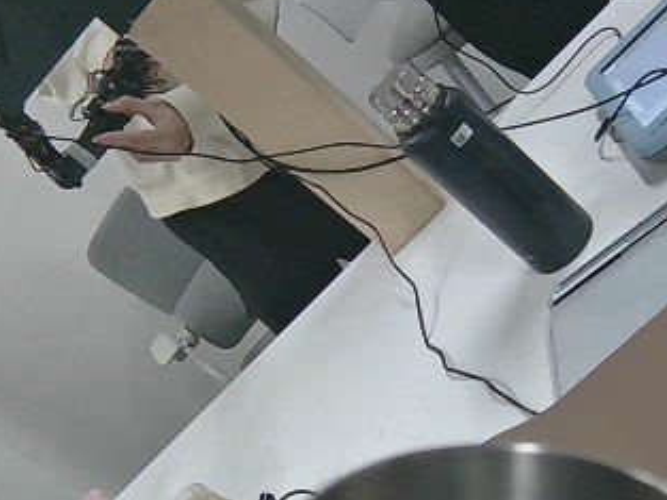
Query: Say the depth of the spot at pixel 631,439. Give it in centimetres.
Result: I'd say 49.8 centimetres.
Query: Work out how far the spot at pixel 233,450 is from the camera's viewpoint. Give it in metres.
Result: Somewhere near 1.198 metres.
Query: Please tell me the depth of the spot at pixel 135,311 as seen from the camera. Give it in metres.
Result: Around 2.590 metres.
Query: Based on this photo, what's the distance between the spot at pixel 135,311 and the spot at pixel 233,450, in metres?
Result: 1.447 metres or so.
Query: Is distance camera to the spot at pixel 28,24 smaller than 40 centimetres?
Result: no
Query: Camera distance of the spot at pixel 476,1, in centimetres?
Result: About 145.9 centimetres from the camera.
